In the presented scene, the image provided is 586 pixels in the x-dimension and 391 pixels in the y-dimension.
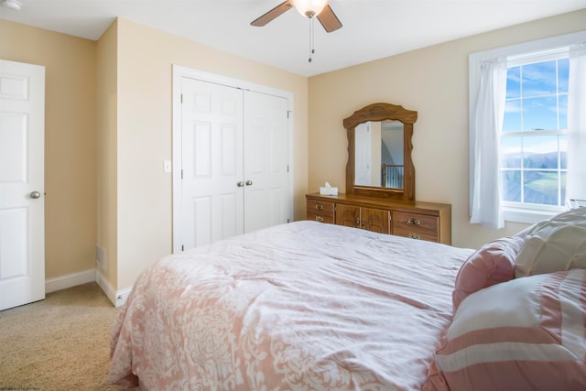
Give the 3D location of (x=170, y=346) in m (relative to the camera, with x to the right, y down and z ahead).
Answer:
(-0.51, 0.63, 1.25)

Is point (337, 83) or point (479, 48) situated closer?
point (479, 48)

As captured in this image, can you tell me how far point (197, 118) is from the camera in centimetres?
321

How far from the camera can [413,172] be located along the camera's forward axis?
348 centimetres

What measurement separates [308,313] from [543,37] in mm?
3244

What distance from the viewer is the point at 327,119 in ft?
14.1

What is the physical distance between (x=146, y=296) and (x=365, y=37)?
299 centimetres

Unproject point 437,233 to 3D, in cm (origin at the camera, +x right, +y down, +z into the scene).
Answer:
(139, 36, 290)

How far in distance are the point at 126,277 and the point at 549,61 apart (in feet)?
14.2

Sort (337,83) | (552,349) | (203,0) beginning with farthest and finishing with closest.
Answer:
(337,83) > (203,0) > (552,349)

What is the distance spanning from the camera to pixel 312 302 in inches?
45.1

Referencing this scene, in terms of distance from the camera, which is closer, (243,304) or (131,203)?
(243,304)

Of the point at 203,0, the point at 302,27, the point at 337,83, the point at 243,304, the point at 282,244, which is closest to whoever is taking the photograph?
the point at 243,304

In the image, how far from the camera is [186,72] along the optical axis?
10.1 feet

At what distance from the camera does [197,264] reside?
155 centimetres

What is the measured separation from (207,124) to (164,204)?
0.98 meters

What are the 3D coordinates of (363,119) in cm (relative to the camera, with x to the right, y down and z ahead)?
(90, -97, 383)

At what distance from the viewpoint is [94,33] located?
2.93 meters

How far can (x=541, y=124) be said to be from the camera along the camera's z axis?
2795 mm

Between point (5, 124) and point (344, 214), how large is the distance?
10.8ft

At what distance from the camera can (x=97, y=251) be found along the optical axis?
3.23 metres

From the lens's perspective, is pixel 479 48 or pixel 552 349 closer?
pixel 552 349

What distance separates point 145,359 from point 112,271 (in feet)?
5.50
